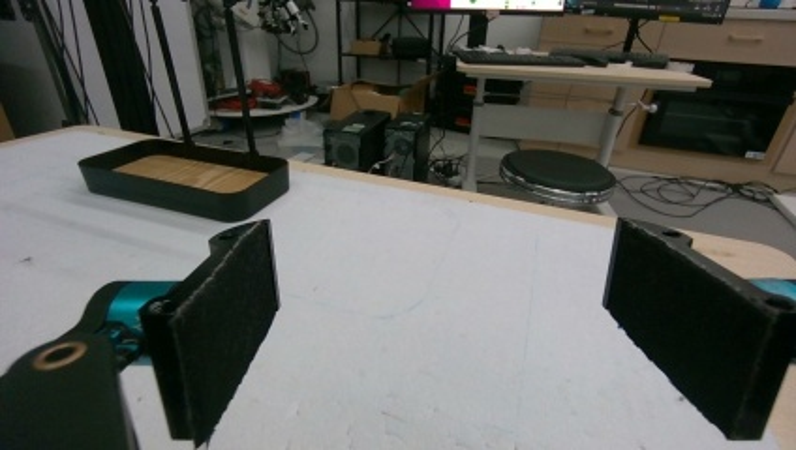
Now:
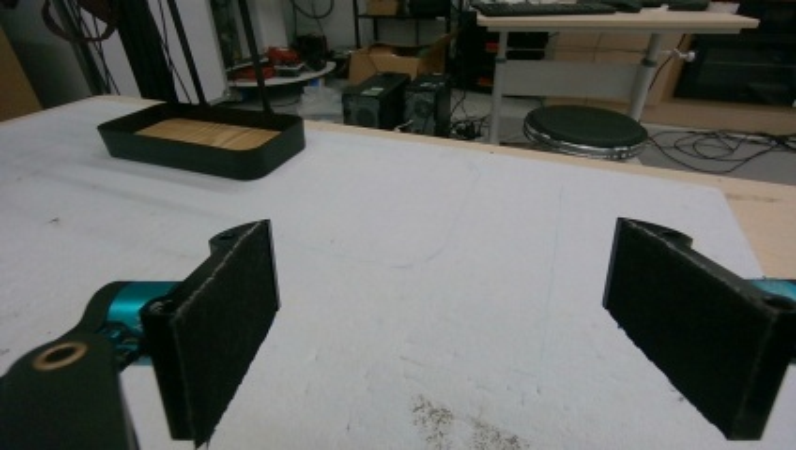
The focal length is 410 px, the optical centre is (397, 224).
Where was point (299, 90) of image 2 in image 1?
[280, 122]
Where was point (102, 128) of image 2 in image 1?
[82, 164]
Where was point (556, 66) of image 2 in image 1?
[531, 112]
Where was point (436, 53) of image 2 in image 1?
[416, 93]
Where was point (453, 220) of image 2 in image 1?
[434, 269]
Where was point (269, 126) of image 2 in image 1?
[254, 167]
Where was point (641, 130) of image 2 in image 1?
[609, 176]
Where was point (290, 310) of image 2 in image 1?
[272, 361]
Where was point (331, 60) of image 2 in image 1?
[313, 95]
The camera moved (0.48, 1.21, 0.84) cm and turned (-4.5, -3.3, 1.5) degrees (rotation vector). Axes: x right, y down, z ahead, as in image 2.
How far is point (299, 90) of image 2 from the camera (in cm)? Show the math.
Same point in image 1: (280, 122)
Lens distortion: small
Corrected for the turn = (280, 122) rotated by (4.5, 3.3, -1.5) degrees = (300, 92)
Parallax in y = 92 - 90 = 2 px, too small to triangulate
Estimated depth ~ 299.8 cm
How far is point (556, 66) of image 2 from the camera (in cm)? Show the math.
Same point in image 1: (531, 112)
Lens distortion: small
Corrected for the turn = (531, 112) rotated by (4.5, 3.3, -1.5) degrees = (558, 70)
Parallax in y = 70 - 66 = 4 px, too small to triangulate
Estimated depth ~ 170.4 cm
